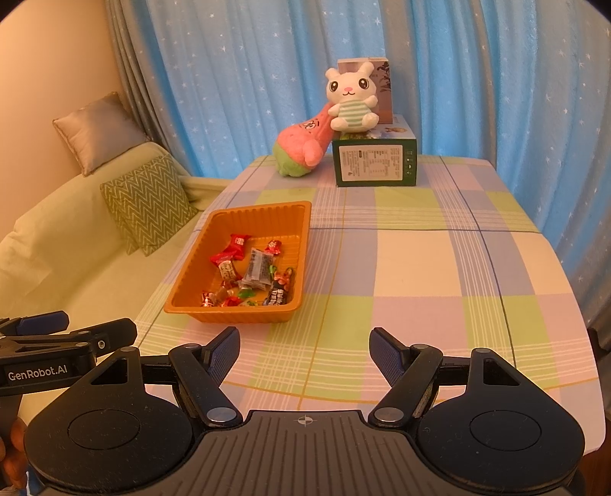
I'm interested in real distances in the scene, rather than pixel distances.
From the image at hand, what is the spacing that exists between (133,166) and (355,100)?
1154mm

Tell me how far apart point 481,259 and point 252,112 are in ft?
3.50

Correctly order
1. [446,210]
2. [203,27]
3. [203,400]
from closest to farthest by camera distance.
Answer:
[203,400], [446,210], [203,27]

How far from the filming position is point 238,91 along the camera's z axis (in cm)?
105.1

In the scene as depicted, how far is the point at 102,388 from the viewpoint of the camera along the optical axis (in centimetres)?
5.8

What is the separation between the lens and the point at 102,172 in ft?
3.58

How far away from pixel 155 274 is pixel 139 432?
120.9 centimetres

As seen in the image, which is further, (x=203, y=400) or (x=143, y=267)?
(x=143, y=267)

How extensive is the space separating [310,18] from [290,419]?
43.81 inches

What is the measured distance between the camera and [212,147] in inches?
53.26

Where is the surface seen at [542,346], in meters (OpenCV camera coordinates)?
(0.353, 0.122, 0.303)

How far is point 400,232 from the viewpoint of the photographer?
1.767 ft

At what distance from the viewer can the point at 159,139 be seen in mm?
1393

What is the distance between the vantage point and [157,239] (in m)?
1.23

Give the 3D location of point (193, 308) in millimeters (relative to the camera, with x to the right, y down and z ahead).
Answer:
(-158, 64, 386)

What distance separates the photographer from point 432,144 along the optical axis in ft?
2.86

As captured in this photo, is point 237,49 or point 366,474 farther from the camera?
point 237,49

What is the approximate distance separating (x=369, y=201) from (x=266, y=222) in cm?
24.1

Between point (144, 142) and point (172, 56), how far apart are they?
0.52m

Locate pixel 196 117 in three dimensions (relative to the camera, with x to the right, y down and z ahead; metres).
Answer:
(-0.550, -0.750, 1.248)

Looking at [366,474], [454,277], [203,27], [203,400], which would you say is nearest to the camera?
[366,474]

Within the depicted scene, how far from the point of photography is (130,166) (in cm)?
118.2

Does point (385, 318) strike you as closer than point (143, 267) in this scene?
Yes
